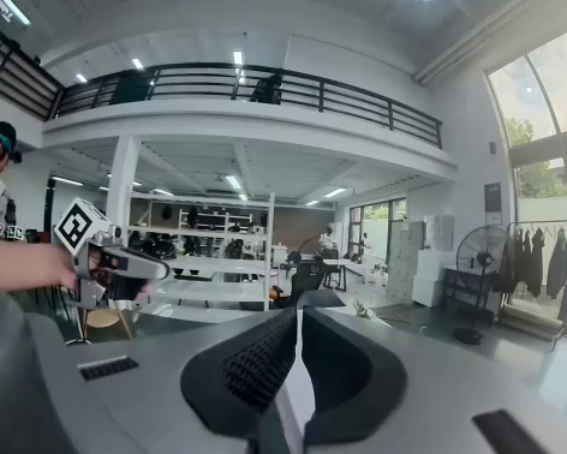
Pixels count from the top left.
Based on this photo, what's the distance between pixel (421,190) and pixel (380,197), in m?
About 1.650 meters

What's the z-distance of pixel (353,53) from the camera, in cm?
About 266.5 centimeters

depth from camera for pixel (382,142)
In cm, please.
About 241.9 centimeters

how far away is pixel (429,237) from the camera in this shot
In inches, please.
About 117.8 inches

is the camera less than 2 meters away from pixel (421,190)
No

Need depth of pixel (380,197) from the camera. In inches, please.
About 205.9 inches

